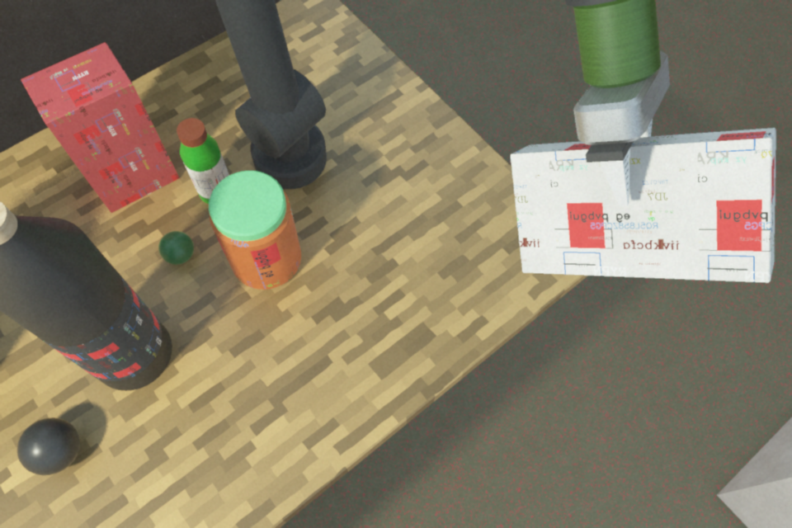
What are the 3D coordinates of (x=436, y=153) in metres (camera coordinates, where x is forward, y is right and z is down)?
(0.870, 0.053, -0.145)

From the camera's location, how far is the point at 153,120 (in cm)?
88.1

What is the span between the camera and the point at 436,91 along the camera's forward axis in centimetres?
187.3

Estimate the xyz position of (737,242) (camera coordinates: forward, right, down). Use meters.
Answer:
(0.418, 0.216, -0.013)

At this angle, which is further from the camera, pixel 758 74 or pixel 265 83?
pixel 758 74

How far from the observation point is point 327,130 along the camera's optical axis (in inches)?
34.68

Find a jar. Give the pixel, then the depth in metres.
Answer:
[256, 228], 0.662 metres

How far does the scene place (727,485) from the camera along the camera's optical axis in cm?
142.3

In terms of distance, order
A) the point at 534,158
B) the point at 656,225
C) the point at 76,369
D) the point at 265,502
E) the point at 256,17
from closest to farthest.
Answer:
the point at 656,225 < the point at 534,158 < the point at 256,17 < the point at 265,502 < the point at 76,369

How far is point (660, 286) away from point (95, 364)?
4.500 feet

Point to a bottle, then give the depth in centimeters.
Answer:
[201, 157], 74.2 centimeters

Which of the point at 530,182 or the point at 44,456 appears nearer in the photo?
the point at 530,182

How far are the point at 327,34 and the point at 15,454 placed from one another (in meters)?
0.663

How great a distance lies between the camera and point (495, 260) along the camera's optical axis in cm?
80.6

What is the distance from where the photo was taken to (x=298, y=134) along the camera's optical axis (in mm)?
761

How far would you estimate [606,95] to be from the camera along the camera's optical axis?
0.396 meters

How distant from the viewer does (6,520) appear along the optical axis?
2.189 ft

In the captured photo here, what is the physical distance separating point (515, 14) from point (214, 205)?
1.602 m

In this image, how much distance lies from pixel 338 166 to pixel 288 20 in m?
0.264
